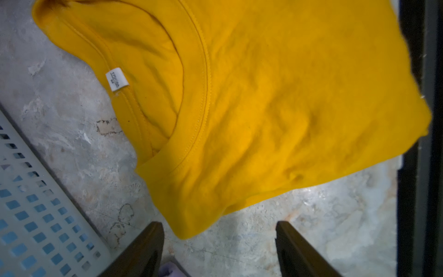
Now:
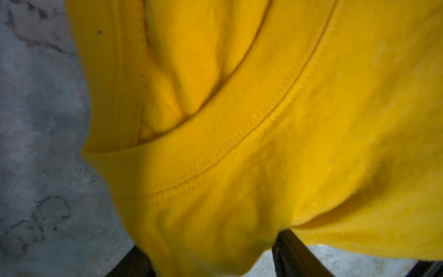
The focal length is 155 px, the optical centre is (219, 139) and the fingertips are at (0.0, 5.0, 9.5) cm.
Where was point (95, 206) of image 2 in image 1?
[144, 204]
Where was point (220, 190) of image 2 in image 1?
[196, 166]
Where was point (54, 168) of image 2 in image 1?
[122, 188]
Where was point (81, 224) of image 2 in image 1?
[140, 218]
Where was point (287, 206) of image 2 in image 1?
[234, 164]
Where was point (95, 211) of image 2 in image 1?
[144, 207]
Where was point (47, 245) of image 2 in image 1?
[127, 236]
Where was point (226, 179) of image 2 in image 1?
[197, 159]
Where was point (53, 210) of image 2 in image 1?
[126, 212]
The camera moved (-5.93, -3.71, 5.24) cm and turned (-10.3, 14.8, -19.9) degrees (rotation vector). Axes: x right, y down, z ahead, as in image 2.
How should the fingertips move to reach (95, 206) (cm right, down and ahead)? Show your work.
In image 1: (144, 204)
Lens distortion: small
Without the rotation = (144, 204) rotated by (10.3, -14.8, 19.9) degrees = (75, 142)
Parallax in y = 142 - 206 = -64 px
Pixels from centre = 142 - 139 = 3 px
Depth = (focal length · move down - pixels from centre · move ahead) / parallax = (155 · (-3.71) - 3 · 5.24) / (-64) = (-575.05 - 15.72) / (-64) = -590.77 / (-64) = 9.2 cm
Right of the camera ≈ -7.4 cm
Down from the camera ≈ 3.7 cm
Offset = (right, down, depth) - fingertips = (-7.4, 3.7, 9.2) - (0.0, 5.0, 9.5) = (-7.4, -1.3, -0.3) cm
Would the fingertips close on that exact spot? no
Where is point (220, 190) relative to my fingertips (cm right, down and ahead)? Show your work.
In image 1: (196, 166)
Lens distortion: small
Without the rotation = (196, 166) rotated by (10.3, -14.8, 19.9) degrees = (150, 122)
Parallax in x = 150 - 220 = -70 px
Pixels from centre = 150 - 219 = -69 px
Depth = (focal length · move right - pixels from centre · move ahead) / parallax = (155 · (-5.93) - (-69) · 5.24) / (-70) = (-919.15 - (-361.56)) / (-70) = -557.59 / (-70) = 8.0 cm
Right of the camera = (x - centre x) · depth / focal length = (220 - 219) · 8.0 / 155 = 0.1 cm
Down from the camera = (y - centre y) · depth / focal length = (190 - 139) · 8.0 / 155 = 2.6 cm
Offset = (right, down, depth) - fingertips = (0.1, 2.6, 8.0) - (0.0, 5.0, 9.5) = (0.1, -2.4, -1.5) cm
Would the fingertips close on that exact spot? no
